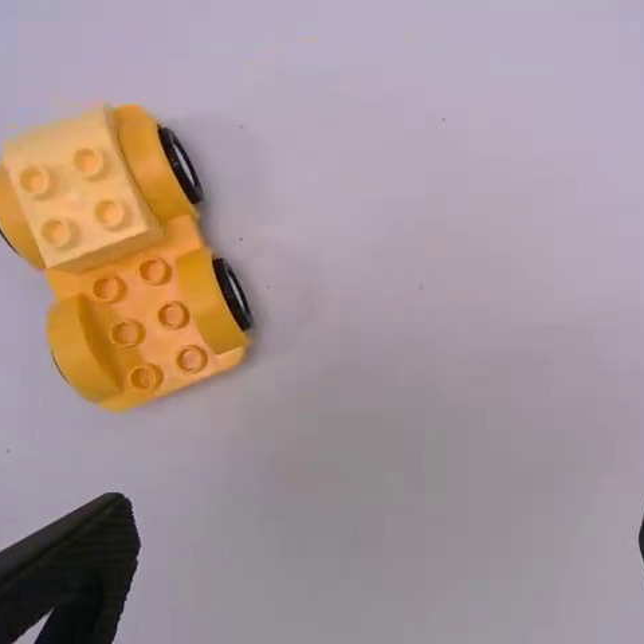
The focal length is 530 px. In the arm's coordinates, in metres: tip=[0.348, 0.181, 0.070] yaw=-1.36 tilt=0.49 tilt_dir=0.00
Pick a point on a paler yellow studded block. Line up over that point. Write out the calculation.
Paler yellow studded block: at (94, 193)
Going straight down, the gripper lands at: (358, 427)
Offset right in the image ≈ -0.078 m
Offset up in the image ≈ 0.075 m
Image right, in the arm's axes = (cos(yaw), sin(yaw)) = (cos(-1.36), sin(-1.36)) = (0.209, -0.978)
Image up, in the arm's axes = (-sin(yaw), cos(yaw)) = (0.978, 0.209)
Move = offset right × image right + offset up × image up = -0.078 × (0.209, -0.978) + 0.075 × (0.978, 0.209) = (0.057, 0.092) m
Goal = tip + move = (0.348, 0.181) + (0.057, 0.092) = (0.405, 0.273) m
Length of the move = √(0.057² + 0.092²) = 0.108 m
Lined up before the move (within 0.02 m)? 0.108 ≥ 0.02, so no
